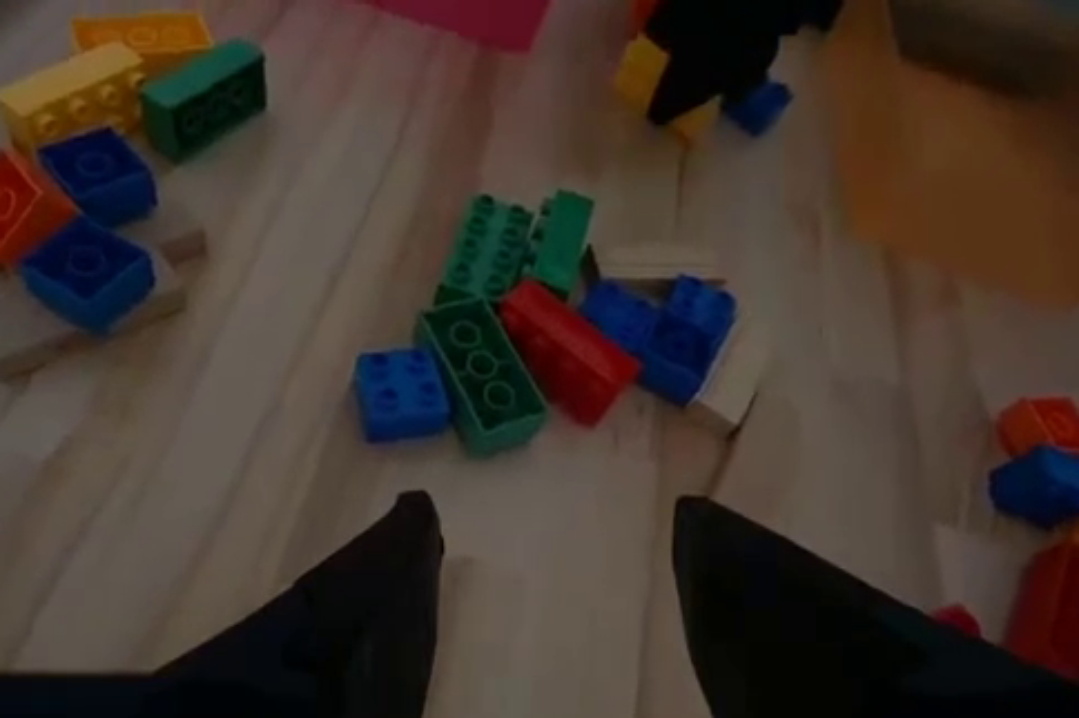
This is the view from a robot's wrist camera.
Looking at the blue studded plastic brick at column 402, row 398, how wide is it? 33 mm
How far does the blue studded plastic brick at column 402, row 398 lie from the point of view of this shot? 286 mm
